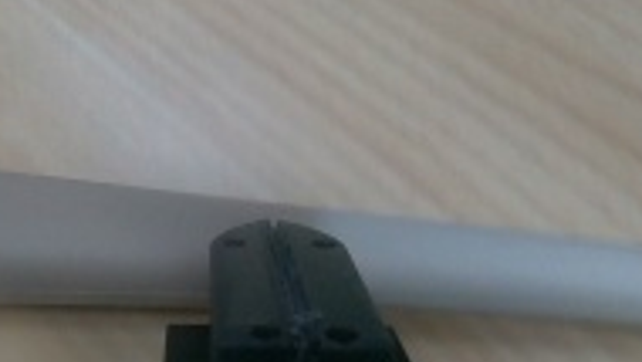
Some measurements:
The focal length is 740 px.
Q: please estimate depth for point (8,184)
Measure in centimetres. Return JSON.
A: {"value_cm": 9.6}
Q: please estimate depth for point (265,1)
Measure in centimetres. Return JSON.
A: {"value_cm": 16.0}
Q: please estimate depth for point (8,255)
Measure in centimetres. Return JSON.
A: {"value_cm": 9.0}
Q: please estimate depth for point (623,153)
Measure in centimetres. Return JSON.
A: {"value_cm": 15.6}
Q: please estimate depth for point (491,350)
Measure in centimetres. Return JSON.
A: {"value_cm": 12.7}
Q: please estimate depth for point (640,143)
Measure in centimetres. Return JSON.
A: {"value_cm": 15.8}
